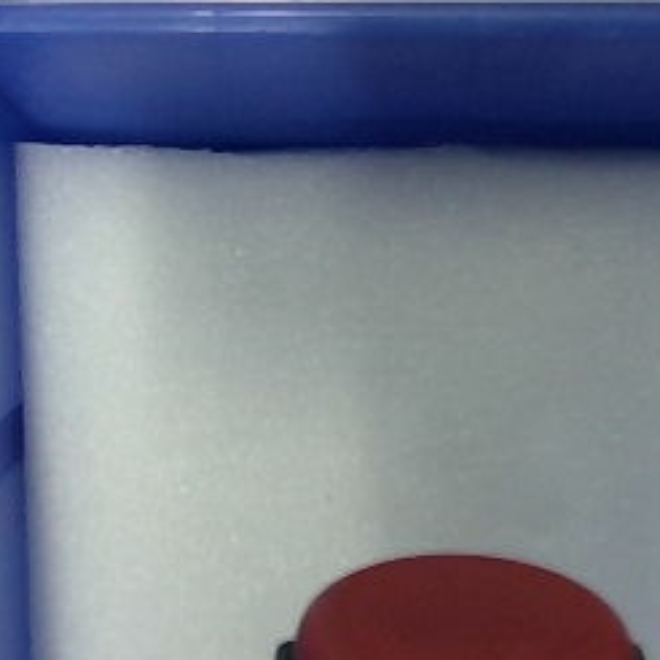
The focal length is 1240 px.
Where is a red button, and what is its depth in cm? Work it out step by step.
Position in the image: (465, 658)
Edges: (296, 658), (634, 658)
Apparent size = 634 - 296 = 338 px
True size ≈ 3.7 cm
Distance from the camera = focal length * true size / apparent size = 1240 * 3.7 / 338 = 13.6 cm
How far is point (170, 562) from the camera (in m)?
0.250
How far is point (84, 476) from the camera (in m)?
0.247
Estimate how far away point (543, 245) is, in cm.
24.2
